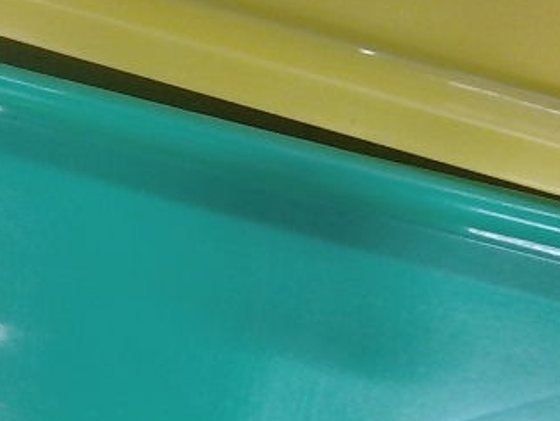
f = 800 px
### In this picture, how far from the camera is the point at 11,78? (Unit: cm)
That's 25.1 centimeters.

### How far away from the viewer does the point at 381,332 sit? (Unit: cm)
26.7 centimeters from the camera.

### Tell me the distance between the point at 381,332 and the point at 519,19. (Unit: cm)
It's about 10.8 centimeters.

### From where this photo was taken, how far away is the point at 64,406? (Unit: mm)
295 millimeters from the camera.

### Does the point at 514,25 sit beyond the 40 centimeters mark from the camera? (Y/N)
N

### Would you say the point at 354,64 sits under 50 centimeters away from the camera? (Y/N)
Y

